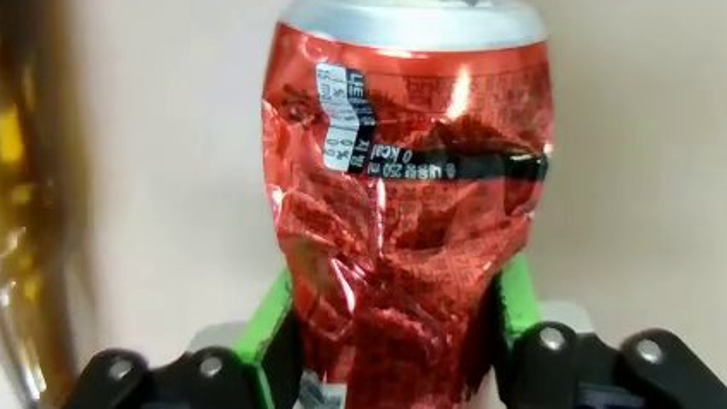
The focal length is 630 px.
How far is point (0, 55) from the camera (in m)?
0.166
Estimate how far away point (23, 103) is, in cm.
17.6
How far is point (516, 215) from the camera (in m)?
0.120
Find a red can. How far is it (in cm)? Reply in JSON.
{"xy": [408, 100], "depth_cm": 11.0}
